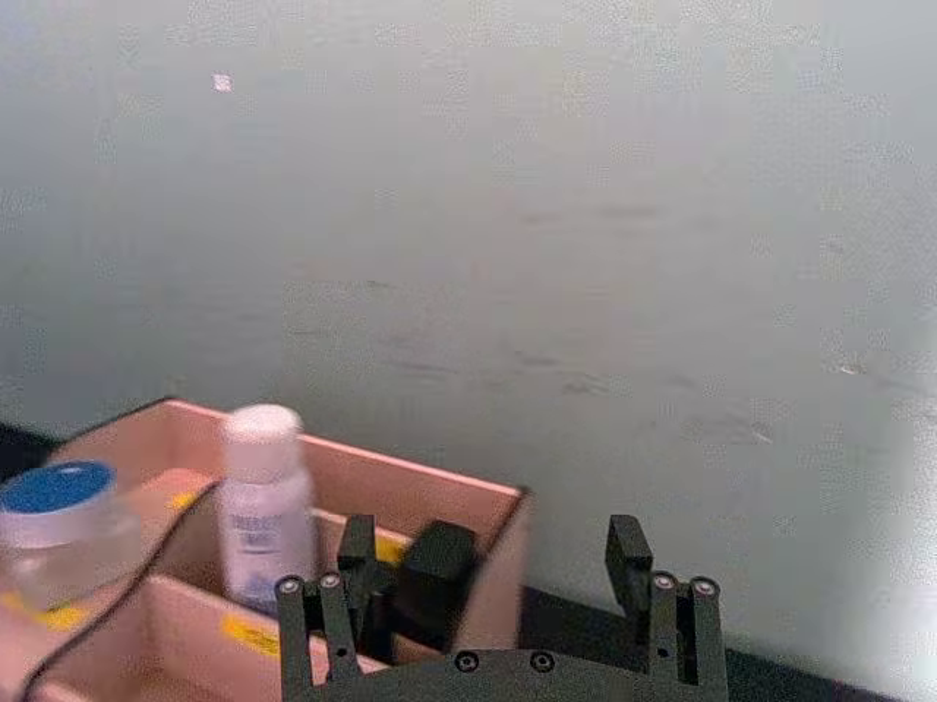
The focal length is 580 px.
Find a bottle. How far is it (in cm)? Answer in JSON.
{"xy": [268, 540], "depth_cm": 27.3}
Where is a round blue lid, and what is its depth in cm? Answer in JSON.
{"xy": [60, 486], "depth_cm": 29.6}
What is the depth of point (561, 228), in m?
0.37
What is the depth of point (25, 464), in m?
0.58
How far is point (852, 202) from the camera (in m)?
0.31
